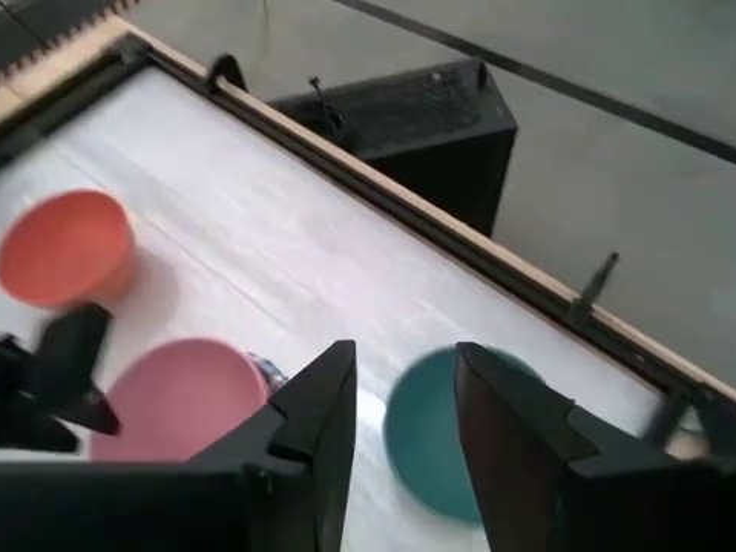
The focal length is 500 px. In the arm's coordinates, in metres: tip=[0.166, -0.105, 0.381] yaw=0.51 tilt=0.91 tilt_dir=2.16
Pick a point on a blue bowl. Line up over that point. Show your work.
Blue bowl: pixel (422, 445)
Going straight down, the gripper lands at: (413, 527)
Error right in the image ≈ 0.012 m
Error up in the image ≈ 0.062 m
Image right, in the arm's axes = (cos(yaw), sin(yaw)) = (cos(0.51), sin(0.51)) = (0.873, 0.488)
Image up, in the arm's axes = (-sin(yaw), cos(yaw)) = (-0.488, 0.873)
Move = error right * image right + error up * image up = 0.012 * (0.873, 0.488) + 0.062 * (-0.488, 0.873) = (-0.020, 0.060) m
New position = tip + move = (0.166, -0.105) + (-0.020, 0.060) = (0.146, -0.045) m
Distance to move = sqrt((-0.020)^2 + 0.060^2) = 0.063 m
Already lined up (within 0.02 m)? 0.063 >= 0.02, so no
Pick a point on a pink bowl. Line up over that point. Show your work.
Pink bowl: pixel (190, 390)
Going straight down, the gripper lands at: (413, 527)
Error right in the image ≈ -0.186 m
Error up in the image ≈ 0.103 m
Image right, in the arm's axes = (cos(yaw), sin(yaw)) = (cos(0.51), sin(0.51)) = (0.873, 0.488)
Image up, in the arm's axes = (-sin(yaw), cos(yaw)) = (-0.488, 0.873)
Move = error right * image right + error up * image up = -0.186 * (0.873, 0.488) + 0.103 * (-0.488, 0.873) = (-0.213, -0.001) m
New position = tip + move = (0.166, -0.105) + (-0.213, -0.001) = (-0.047, -0.106) m
Distance to move = sqrt((-0.213)^2 + (-0.001)^2) = 0.213 m
Already lined up (within 0.02 m)? 0.213 >= 0.02, so no
